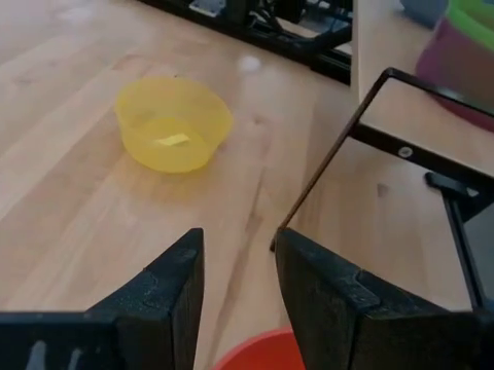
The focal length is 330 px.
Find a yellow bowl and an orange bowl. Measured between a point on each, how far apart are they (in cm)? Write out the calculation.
Yellow bowl: pixel (174, 117), depth ≈ 39.0 cm
Orange bowl: pixel (268, 353), depth ≈ 18.5 cm
Gap in the image plane ≈ 19.0 cm
Depth gap = 39.0 - 18.5 = 20.5 cm
Total distance = √(gap in the image plane² + depth gap²) = √(19.0² + 20.5²) = 28.0 cm
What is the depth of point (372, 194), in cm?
39.7
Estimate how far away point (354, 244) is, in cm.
33.7
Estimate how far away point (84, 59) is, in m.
0.435
